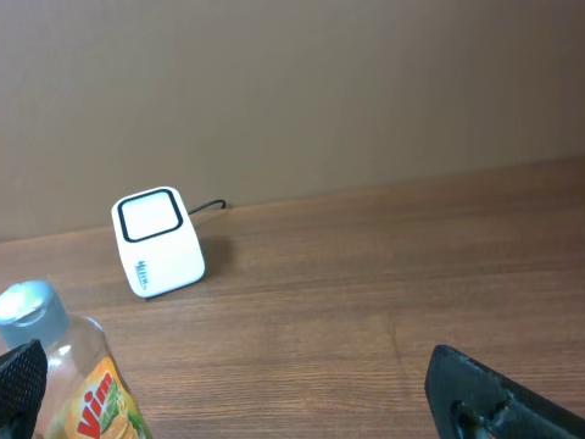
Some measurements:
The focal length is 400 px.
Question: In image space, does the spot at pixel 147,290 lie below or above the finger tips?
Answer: In the photo, the spot at pixel 147,290 is above the finger tips.

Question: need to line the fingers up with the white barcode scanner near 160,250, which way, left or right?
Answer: Confirmed: left.

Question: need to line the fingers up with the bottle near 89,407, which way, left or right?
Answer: Confirmed: left.

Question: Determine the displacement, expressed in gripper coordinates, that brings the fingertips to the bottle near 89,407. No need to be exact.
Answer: Measured from the fingertips in the gripper's own frame, the bottle near 89,407 lies 0.08 m to the left, 0.11 m down and 0.07 m forward.

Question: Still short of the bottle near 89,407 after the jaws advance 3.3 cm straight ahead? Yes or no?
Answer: yes

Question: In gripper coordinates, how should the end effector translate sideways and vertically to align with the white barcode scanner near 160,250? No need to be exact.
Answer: Move the gripper 0.09 m to the left and 0.15 m down.

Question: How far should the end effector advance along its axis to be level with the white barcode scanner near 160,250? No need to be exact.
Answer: 0.32 m in the pointing direction.

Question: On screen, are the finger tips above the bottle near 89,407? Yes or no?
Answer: Yes.

